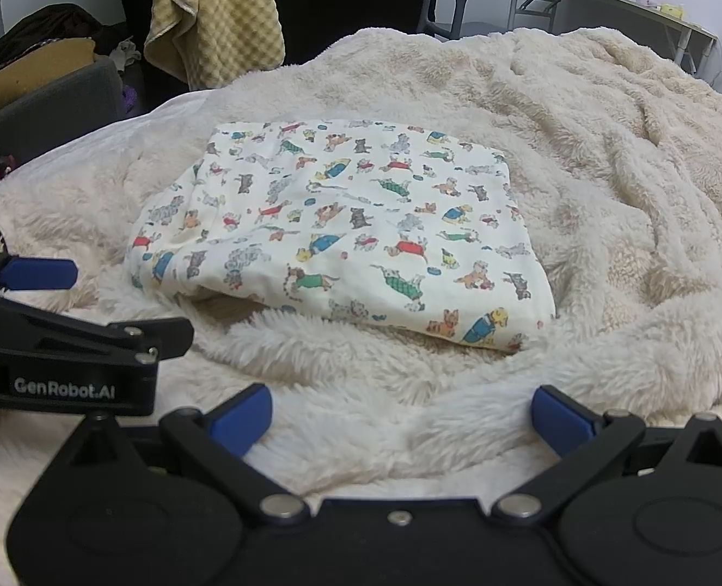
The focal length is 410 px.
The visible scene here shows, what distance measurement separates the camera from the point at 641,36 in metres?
1.163

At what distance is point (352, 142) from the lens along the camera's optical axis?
1.082ft

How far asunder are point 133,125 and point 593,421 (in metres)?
0.704

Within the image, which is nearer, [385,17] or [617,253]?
[617,253]

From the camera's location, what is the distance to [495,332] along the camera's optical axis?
20.8 centimetres

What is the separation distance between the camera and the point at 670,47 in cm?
101.1

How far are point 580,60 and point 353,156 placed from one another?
0.793 m

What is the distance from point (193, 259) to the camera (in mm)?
217

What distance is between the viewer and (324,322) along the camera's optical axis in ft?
0.699

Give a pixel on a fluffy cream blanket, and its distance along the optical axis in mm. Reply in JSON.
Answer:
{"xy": [632, 157], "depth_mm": 325}

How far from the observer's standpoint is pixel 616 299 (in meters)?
0.213

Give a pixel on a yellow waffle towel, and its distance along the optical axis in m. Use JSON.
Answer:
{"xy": [213, 10], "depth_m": 0.776}

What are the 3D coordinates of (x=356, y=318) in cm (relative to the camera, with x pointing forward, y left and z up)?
(21.3, 0.2, -1.3)

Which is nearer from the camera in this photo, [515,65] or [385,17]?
[515,65]

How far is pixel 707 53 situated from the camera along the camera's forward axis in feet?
3.406

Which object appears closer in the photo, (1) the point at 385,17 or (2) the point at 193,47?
(2) the point at 193,47

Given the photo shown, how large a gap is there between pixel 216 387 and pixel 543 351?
0.549ft

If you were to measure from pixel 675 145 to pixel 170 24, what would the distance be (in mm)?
1086

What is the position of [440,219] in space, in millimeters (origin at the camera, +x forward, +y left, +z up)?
(265, -53, 49)
